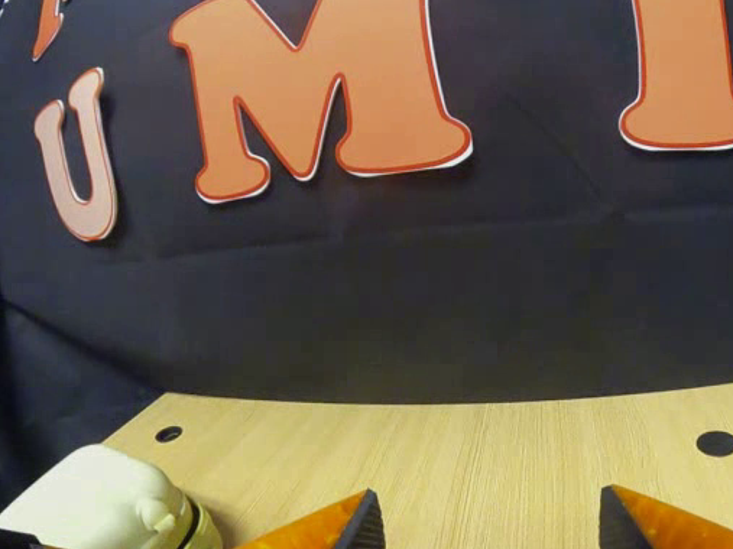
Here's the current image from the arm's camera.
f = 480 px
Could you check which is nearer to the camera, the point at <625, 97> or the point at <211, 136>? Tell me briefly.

The point at <625, 97>, I think.

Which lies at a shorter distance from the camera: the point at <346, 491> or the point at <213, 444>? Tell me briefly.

The point at <346, 491>.

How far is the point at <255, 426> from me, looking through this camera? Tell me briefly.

I'd say 25.9 in.

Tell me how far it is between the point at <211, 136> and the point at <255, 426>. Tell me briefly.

Straight line: 18.2 in.

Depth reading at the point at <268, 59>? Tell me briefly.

18.2 in from the camera.

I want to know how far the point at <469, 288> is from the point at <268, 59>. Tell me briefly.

approx 14.7 in

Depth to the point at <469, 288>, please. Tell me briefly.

The point at <469, 288> sits about 19.9 in away.

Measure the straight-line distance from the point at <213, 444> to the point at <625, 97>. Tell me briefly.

28.7 in

